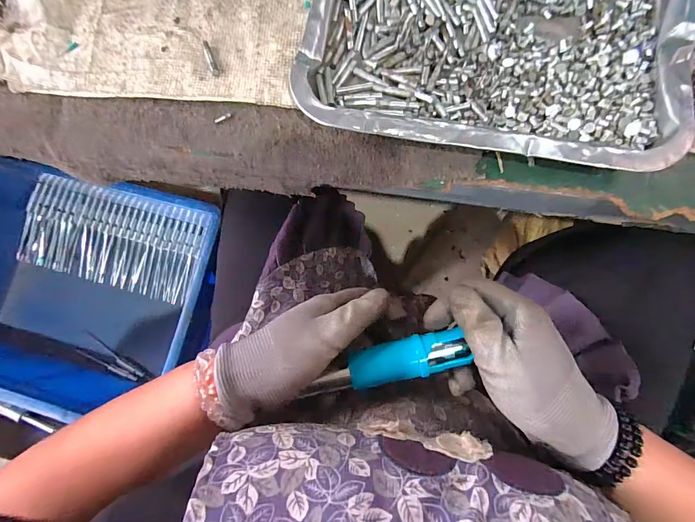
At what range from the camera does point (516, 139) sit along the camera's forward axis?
0.220 meters

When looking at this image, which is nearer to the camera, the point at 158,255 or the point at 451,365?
the point at 451,365

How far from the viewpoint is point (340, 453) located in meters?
0.182

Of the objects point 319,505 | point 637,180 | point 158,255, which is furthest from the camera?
point 158,255

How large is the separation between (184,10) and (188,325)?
1.040 ft

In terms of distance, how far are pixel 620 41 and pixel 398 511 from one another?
32.7 centimetres

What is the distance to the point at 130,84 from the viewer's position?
0.270 meters

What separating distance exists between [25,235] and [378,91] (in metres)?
0.659

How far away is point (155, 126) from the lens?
266mm

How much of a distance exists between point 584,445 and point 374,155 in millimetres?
231

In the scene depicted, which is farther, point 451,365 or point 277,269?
point 277,269

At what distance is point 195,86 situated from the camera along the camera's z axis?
26.5 cm

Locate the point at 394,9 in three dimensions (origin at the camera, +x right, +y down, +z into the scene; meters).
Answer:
(0.035, -0.185, 0.256)

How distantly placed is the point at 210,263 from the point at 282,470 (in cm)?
31.0

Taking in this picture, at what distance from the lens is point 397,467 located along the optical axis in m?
0.177

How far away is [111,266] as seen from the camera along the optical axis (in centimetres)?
58.0

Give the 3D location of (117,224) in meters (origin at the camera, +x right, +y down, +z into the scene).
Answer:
(-0.381, -0.060, 0.575)

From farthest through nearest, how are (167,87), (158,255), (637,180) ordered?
(158,255) > (167,87) > (637,180)

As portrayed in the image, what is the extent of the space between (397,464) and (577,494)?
9.3cm

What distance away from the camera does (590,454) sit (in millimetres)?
216

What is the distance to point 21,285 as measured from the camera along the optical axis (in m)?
0.603

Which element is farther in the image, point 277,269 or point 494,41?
point 277,269

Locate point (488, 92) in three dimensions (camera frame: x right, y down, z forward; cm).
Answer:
(10.1, -12.0, 24.8)
